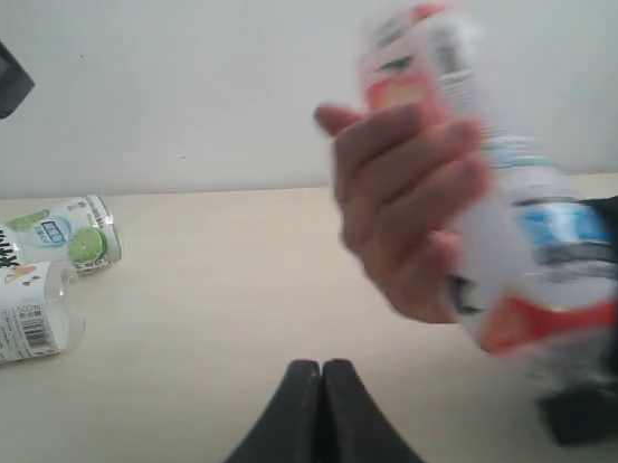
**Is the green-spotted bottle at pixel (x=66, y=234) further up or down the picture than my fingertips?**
Up.

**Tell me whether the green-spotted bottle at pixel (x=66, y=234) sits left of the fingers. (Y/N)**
Y.

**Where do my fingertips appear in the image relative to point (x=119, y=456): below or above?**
Above.

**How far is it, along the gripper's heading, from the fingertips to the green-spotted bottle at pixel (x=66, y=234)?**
About 33.9 cm.

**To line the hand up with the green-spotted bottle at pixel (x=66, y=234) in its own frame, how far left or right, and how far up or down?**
20.7 cm to the left / 7.7 cm down.

